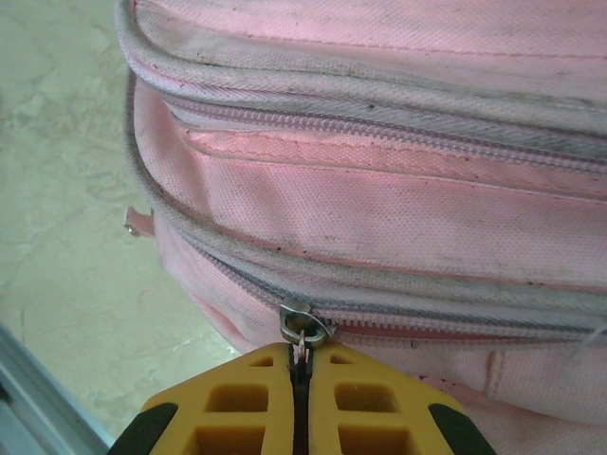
Guess how far the pink backpack at (x=398, y=198) is from the lens.
11.9 centimeters
Guess how far the spot at pixel (x=302, y=198) is from the lens.
12.3 centimeters
Guess how far the spot at pixel (x=340, y=347) is from the lens.
8.7 centimeters
Guess how far the spot at pixel (x=28, y=359) is from the lens.
27.0 centimeters
